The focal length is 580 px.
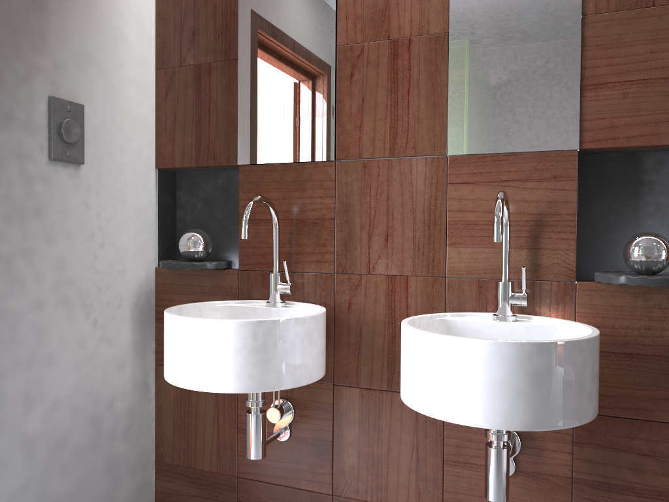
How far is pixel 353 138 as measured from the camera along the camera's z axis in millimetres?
1610

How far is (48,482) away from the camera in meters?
1.51

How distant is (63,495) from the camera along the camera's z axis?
1.55m

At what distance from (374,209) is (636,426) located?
83cm

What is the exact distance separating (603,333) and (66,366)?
4.51 feet

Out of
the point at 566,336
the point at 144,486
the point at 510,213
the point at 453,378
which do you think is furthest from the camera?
the point at 144,486

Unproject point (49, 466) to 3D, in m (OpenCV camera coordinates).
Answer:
(-0.74, 0.56, 1.51)

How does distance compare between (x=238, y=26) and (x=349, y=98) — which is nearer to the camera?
(x=349, y=98)

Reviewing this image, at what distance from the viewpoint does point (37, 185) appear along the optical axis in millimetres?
1462

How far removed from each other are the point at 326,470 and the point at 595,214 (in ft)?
3.33

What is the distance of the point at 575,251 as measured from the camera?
4.60ft

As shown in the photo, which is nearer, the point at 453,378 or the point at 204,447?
the point at 453,378

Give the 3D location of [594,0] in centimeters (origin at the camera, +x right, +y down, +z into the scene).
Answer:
(62, -59, 138)

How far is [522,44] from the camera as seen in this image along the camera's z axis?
1433 millimetres

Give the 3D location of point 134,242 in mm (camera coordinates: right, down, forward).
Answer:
(-618, -25, 1789)

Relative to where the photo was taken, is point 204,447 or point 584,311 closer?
point 584,311

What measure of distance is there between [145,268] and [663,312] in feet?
4.76

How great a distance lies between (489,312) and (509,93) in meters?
0.55

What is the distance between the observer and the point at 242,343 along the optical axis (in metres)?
1.31

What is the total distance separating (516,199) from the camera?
1.45 m

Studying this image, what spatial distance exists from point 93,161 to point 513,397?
49.8 inches

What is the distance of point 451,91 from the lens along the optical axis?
1501 mm

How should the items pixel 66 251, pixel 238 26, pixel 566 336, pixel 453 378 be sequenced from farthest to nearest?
1. pixel 238 26
2. pixel 66 251
3. pixel 566 336
4. pixel 453 378
